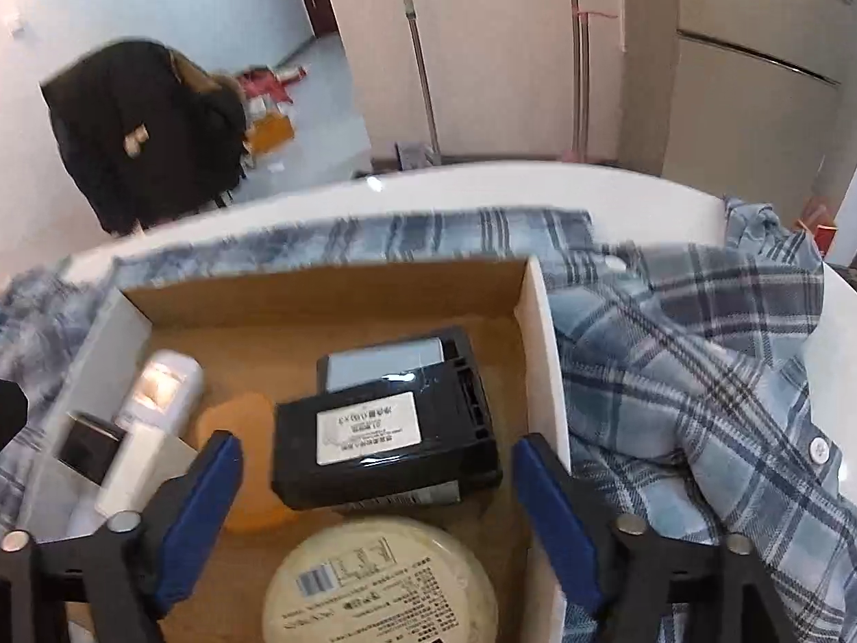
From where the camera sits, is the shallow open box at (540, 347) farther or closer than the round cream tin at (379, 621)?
farther

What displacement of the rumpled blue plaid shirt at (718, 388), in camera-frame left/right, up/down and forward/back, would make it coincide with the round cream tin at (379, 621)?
left 0.139 m, down 0.057 m, back 0.031 m

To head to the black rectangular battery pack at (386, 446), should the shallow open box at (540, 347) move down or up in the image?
down

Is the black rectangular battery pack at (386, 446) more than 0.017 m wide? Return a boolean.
true

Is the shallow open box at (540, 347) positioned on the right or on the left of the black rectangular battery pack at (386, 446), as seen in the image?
right

